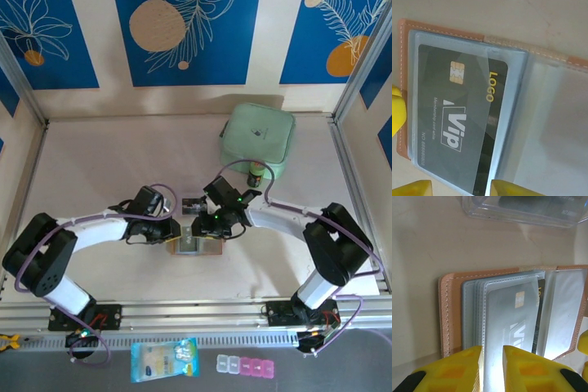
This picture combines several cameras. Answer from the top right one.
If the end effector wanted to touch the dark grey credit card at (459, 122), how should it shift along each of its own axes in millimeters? Left 1 mm; up 10 mm; forward 41 mm.
